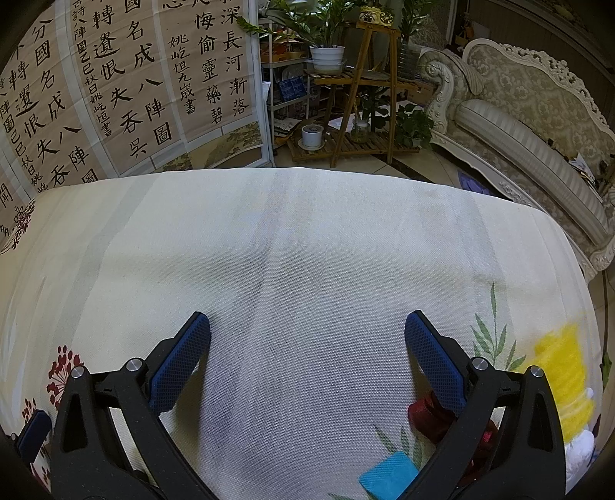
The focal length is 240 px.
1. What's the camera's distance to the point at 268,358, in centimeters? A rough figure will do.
It's 10 cm away.
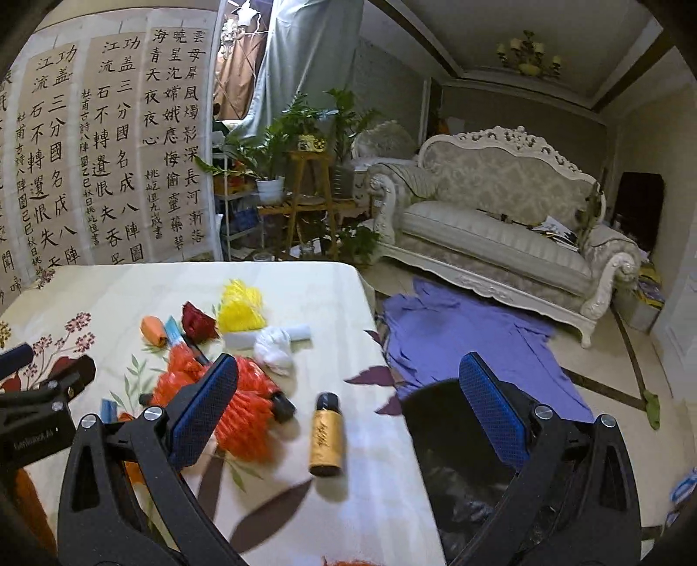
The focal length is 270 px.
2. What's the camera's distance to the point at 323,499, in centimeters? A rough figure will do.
It's 14 cm away.
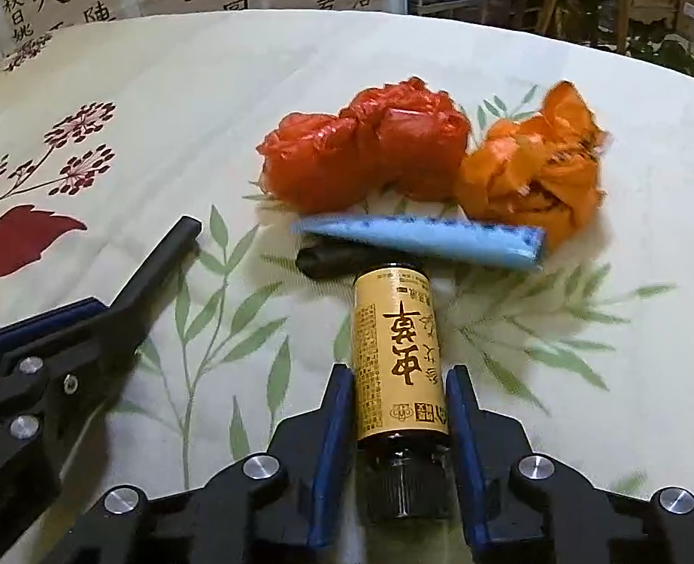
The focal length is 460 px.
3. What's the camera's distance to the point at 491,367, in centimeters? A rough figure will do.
It's 13 cm away.
